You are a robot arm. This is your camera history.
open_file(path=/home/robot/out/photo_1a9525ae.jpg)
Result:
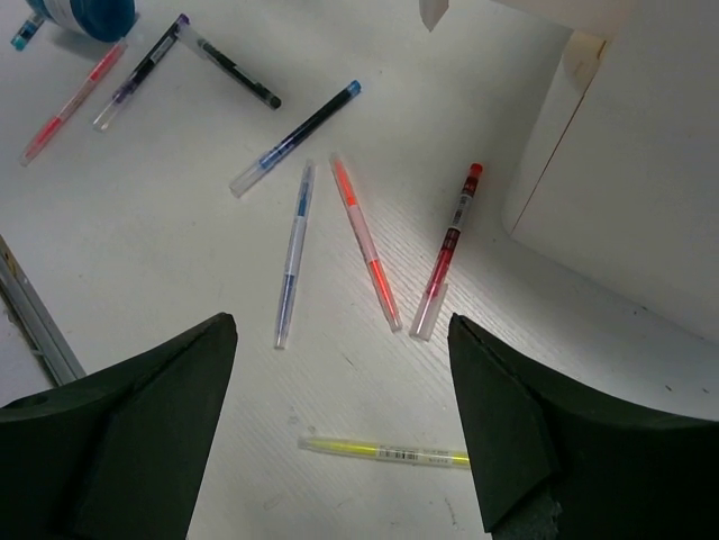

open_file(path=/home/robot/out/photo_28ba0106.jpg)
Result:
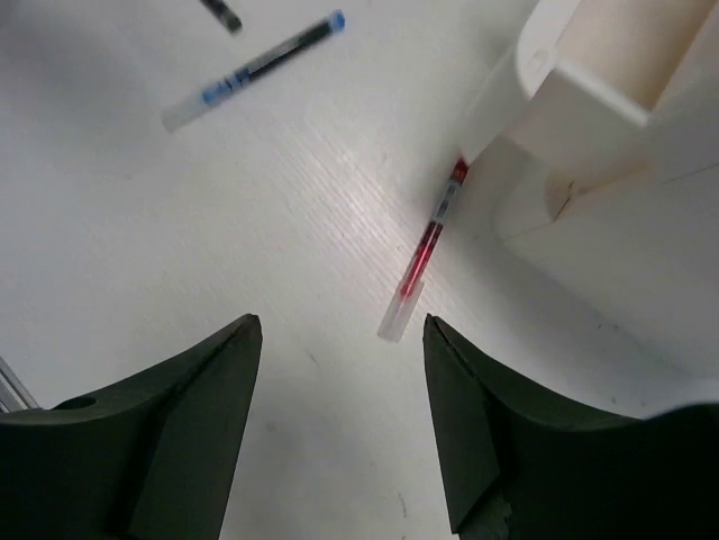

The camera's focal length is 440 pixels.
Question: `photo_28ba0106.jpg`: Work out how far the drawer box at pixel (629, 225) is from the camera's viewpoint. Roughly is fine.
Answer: 198 mm

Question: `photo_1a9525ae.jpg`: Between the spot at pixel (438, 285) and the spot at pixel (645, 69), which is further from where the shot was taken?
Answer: the spot at pixel (438, 285)

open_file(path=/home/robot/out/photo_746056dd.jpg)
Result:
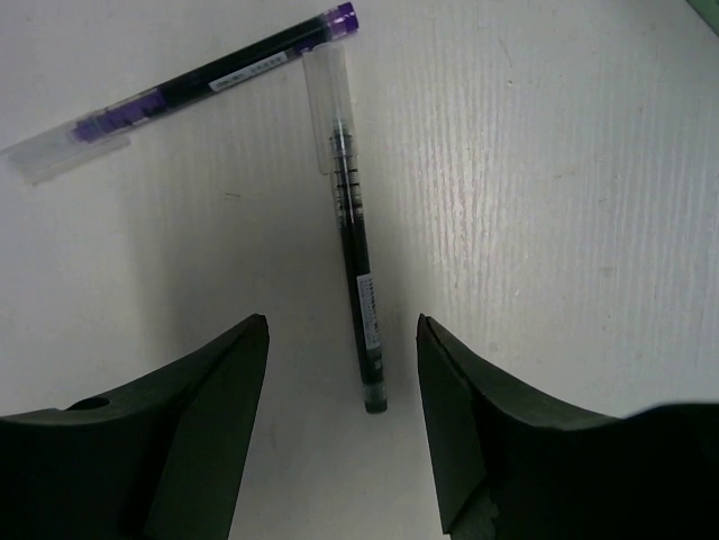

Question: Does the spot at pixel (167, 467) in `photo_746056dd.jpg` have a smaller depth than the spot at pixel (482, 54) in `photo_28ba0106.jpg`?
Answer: yep

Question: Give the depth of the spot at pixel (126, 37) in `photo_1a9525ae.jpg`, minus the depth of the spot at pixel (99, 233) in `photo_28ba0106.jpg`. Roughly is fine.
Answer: 147 mm

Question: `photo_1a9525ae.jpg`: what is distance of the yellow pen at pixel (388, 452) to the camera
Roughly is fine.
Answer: 289 mm

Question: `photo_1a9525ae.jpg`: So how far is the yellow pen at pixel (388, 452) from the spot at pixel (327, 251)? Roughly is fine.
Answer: 150 mm

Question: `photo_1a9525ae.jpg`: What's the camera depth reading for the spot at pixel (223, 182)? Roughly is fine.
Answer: 369 mm

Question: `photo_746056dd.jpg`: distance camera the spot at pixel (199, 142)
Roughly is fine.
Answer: 169 mm

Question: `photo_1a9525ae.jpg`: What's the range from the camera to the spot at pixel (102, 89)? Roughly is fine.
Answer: 418 mm

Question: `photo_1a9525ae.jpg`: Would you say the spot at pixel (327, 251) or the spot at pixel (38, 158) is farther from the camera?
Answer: the spot at pixel (38, 158)

